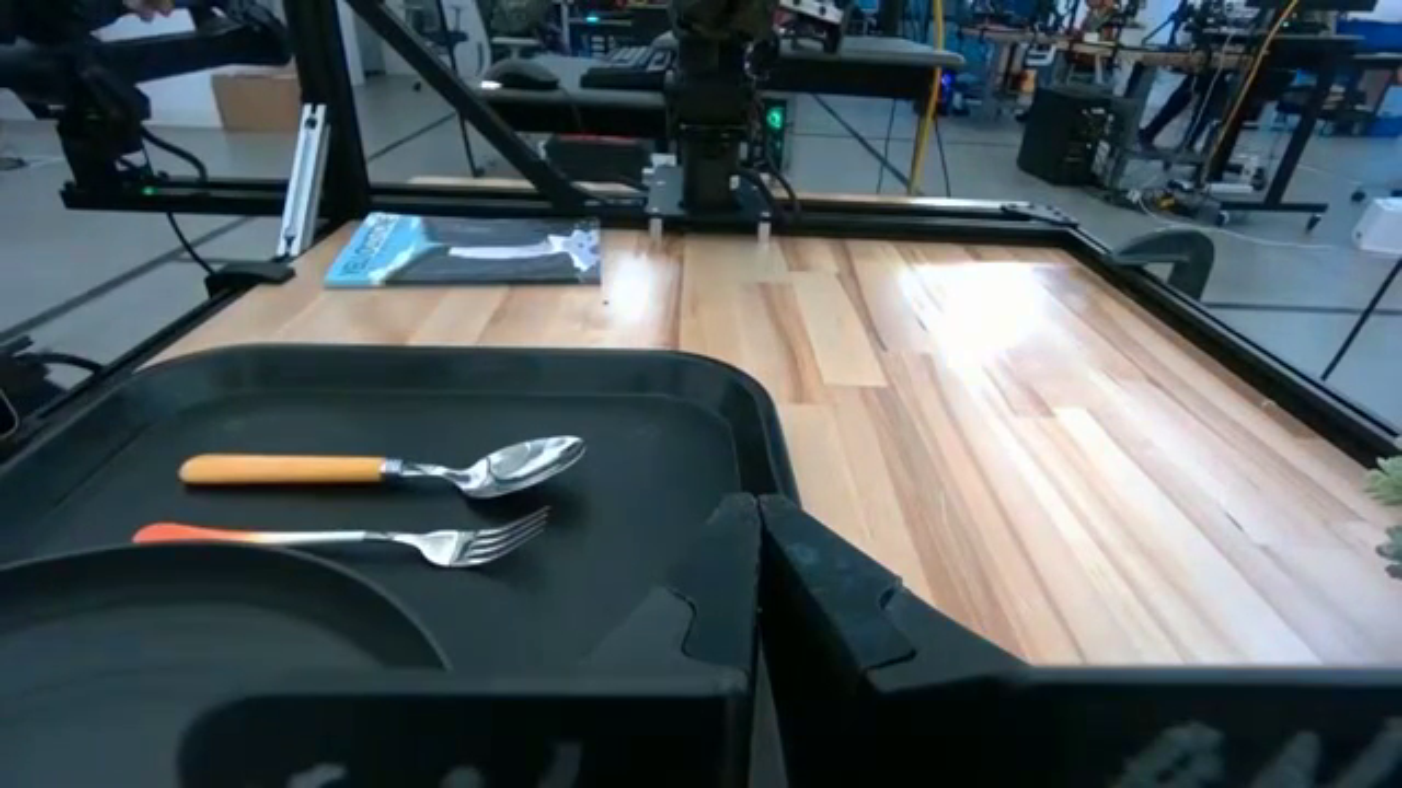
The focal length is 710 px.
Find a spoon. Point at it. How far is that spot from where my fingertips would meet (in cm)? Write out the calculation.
Where the fingertips would meet: at (763, 520), depth: about 10.9 cm
Spoon: at (513, 469), depth: about 33.2 cm
Ahead = object depth - fingertip depth = 33.2 - 10.9 = 22.3 cm
Right of the fingertips: about -9.6 cm
Down from the fingertips: about 1.4 cm
Distance = sqrt(ahead^2 + right^2 + down^2) = sqrt(22.3^2 + (-9.6)^2 + 1.4^2) = 24.3 cm
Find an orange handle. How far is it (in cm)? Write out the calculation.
Position in the image: (211, 469)
Edge pixels: (180, 470), (380, 470)
Size in the image = 380 - 180 = 200 px
Real size: about 9.3 cm
Distance = focal length * real size / size in the image = 710 * 9.3 / 200 = 33.0 cm
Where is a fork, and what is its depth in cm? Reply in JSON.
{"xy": [450, 548], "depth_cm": 30.3}
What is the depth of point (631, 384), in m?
0.423
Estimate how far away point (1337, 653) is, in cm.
28.0
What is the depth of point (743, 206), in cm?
71.5
